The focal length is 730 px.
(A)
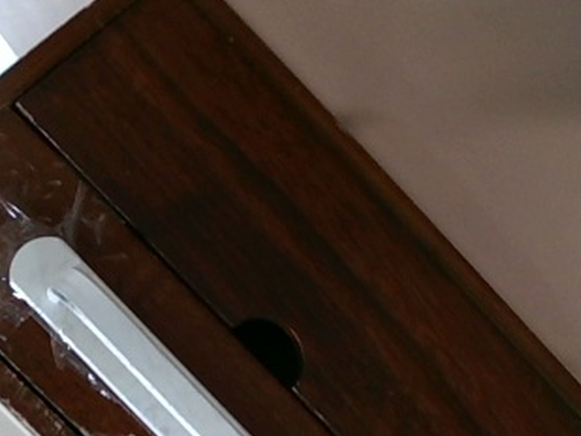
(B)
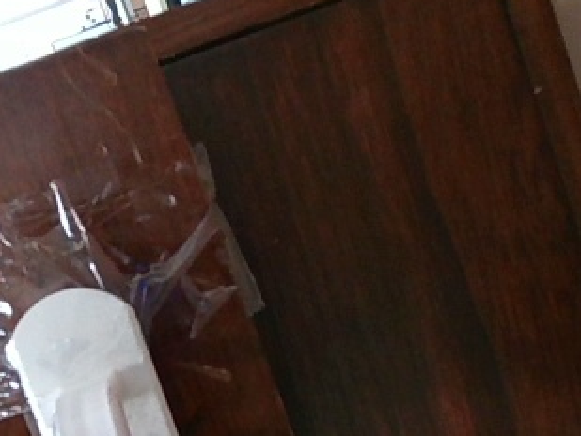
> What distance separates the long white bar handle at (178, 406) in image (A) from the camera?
~282 millimeters
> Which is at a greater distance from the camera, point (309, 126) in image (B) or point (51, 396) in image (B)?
Point (309, 126) in image (B)
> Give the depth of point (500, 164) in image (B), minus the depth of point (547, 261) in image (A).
-125 millimeters
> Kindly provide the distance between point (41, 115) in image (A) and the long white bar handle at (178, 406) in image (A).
~145 millimeters
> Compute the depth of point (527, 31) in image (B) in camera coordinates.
~225 millimeters
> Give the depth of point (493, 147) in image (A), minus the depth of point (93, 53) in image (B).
146 millimeters
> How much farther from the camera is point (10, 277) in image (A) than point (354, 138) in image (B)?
85 millimeters
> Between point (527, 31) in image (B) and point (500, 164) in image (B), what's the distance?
~38 millimeters
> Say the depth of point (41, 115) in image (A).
~325 millimeters
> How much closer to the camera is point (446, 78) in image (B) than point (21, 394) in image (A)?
73 millimeters
